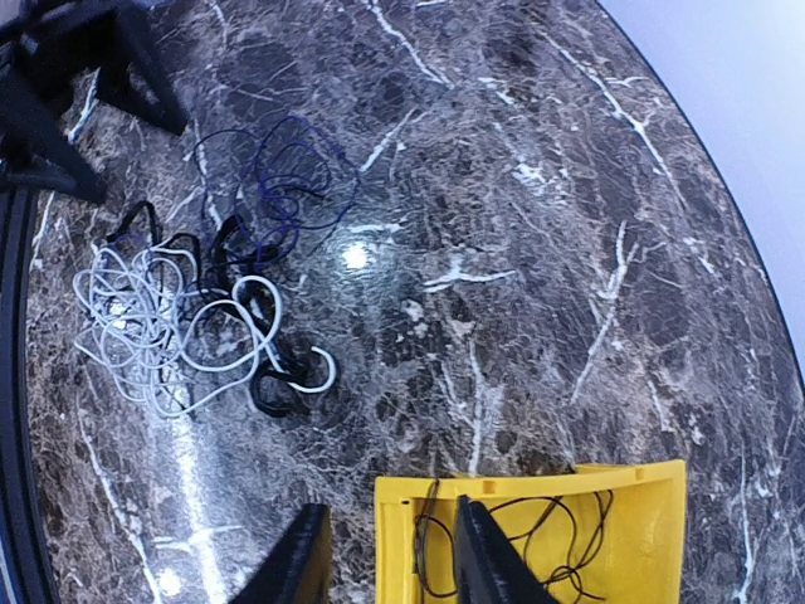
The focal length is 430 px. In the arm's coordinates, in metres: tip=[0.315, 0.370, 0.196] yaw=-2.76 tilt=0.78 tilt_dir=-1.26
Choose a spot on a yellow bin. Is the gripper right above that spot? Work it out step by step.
Yellow bin: pixel (635, 566)
Where the gripper would land: (375, 478)
Gap right in the picture ≈ 0.161 m
Gap up in the picture ≈ -0.070 m
Picture right, in the arm's axes = (cos(yaw), sin(yaw)) = (cos(-2.76), sin(-2.76)) = (-0.928, -0.372)
Picture up, in the arm's axes = (-sin(yaw), cos(yaw)) = (0.372, -0.928)
Move = gap right * picture right + gap up * picture up = 0.161 * (-0.928, -0.372) + (-0.070) * (0.372, -0.928) = (-0.175, 0.005) m
New position = tip + move = (0.315, 0.370) + (-0.175, 0.005) = (0.140, 0.375) m
Length of the move = sqrt((-0.175)^2 + 0.005^2) = 0.175 m
Lined up (within 0.02 m)? 0.175 >= 0.02, so no
